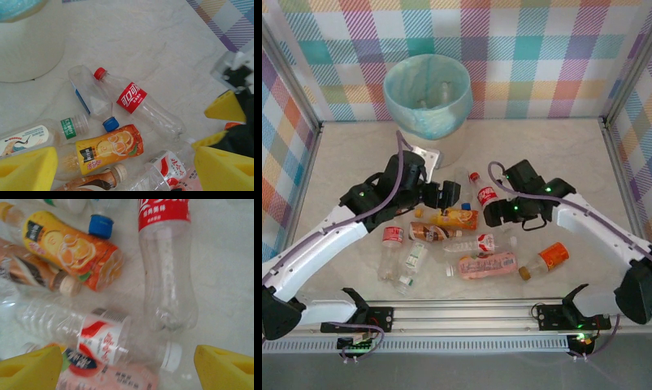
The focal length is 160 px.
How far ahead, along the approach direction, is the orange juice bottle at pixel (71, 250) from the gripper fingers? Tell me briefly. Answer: 11.8 centimeters or so.
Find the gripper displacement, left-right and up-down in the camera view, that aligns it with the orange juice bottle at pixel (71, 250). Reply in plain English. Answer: Needs 6.5 centimeters to the left and 3.8 centimeters up to point at the orange juice bottle at pixel (71, 250).
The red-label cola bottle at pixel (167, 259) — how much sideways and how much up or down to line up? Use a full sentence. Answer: The move is 4.2 centimeters to the right and 3.4 centimeters up.
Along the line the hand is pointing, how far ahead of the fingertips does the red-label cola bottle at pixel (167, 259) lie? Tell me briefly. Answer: That'd be 9.7 centimeters.
